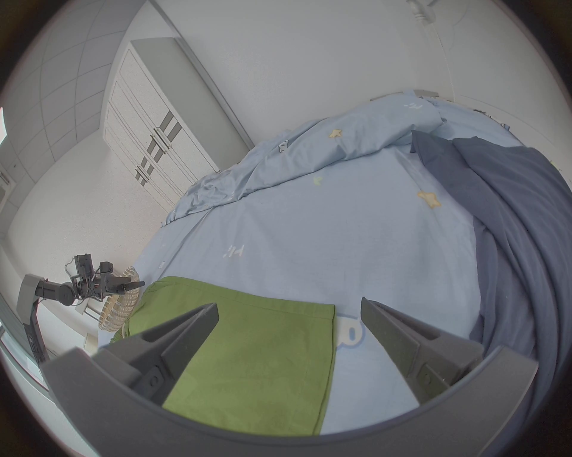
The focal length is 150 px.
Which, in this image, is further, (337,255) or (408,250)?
(337,255)

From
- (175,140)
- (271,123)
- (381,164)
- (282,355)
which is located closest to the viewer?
(282,355)

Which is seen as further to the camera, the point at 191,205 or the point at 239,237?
the point at 191,205

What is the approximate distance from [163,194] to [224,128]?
119.8 cm

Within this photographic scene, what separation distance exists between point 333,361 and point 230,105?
176.1cm

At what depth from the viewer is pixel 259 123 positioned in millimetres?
1266

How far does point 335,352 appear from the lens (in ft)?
0.36

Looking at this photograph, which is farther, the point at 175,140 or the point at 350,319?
the point at 175,140

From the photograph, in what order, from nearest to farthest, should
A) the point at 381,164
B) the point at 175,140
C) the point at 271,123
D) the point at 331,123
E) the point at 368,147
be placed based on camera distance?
the point at 381,164 → the point at 368,147 → the point at 331,123 → the point at 175,140 → the point at 271,123

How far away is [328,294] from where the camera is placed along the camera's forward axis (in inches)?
6.00

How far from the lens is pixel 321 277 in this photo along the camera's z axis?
0.556 feet

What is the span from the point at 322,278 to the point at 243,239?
0.19 m

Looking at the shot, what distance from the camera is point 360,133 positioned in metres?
0.30

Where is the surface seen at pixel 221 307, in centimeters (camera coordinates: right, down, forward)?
(-9.3, 11.4, 20.1)

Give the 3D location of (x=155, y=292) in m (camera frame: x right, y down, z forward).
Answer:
(-0.345, 0.167, 0.317)

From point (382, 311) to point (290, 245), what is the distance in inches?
6.75

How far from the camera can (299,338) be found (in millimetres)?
130

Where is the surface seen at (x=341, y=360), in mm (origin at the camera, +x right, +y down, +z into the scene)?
(48, 112, 103)

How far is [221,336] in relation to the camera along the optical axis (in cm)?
16.5

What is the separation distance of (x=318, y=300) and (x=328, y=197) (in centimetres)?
18.1

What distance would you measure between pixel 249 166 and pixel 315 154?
26.9 centimetres

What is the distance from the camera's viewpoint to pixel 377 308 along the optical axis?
70 millimetres

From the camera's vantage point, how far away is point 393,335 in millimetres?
52
